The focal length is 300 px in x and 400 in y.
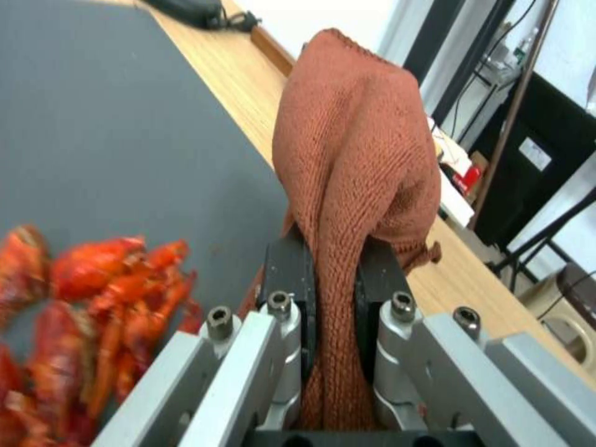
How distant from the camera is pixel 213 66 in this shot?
18.13 inches

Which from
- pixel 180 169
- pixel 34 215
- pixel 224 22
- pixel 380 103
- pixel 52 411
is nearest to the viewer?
pixel 380 103

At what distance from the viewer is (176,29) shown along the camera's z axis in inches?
18.78

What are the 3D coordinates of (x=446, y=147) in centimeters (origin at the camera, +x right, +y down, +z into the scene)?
(42.2, -17.7, 88.3)

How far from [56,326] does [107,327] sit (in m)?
0.025

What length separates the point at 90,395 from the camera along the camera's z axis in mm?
162

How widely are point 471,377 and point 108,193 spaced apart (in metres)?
0.288

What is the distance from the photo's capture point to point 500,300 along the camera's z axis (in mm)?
433

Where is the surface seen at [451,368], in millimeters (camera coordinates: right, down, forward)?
(34, 24, 68)

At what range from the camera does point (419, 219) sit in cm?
13.3

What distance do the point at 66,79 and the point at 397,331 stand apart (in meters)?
0.387

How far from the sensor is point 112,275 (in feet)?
0.635

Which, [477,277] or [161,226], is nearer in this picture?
[161,226]

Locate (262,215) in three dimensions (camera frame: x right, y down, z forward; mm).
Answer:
(-42, -10, 326)

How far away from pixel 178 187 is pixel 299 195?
218 mm

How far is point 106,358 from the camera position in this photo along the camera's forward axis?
6.77 inches

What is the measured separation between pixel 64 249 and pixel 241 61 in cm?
36.9

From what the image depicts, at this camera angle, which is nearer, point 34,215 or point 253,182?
point 34,215

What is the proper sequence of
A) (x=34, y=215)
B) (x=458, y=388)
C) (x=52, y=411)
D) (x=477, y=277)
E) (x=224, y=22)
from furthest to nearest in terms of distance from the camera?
(x=224, y=22) > (x=477, y=277) > (x=34, y=215) > (x=52, y=411) > (x=458, y=388)

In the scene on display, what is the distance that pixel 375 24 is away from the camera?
579 mm

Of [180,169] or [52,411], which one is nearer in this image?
[52,411]

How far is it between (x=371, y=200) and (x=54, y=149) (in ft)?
0.963

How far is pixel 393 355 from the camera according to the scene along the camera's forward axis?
3.51 inches
